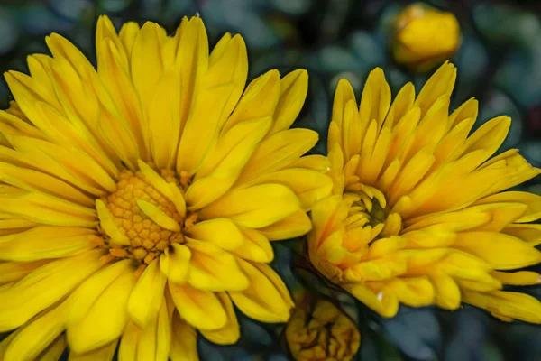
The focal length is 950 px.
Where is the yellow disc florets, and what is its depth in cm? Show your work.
Location: (142, 217)
Endpoints: (130, 257), (154, 172)
Size in the image = sqrt((154 - 130)^2 + (257 - 172)^2) = 88 px
Physical size ≈ 1.4 cm
Depth = focal length * physical size / size in the image = 950 * 1.4 / 88 = 15.1 cm
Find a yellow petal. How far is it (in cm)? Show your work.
Location: (213, 106)
Endpoints: (180, 171), (242, 39)
Size in the image = sqrt((242 - 180)^2 + (171 - 39)^2) = 146 px
Physical size ≈ 2.2 cm
Depth = focal length * physical size / size in the image = 950 * 2.2 / 146 = 14.3 cm
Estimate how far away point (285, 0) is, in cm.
16.8
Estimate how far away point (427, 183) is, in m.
0.149
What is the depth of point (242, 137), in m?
0.143
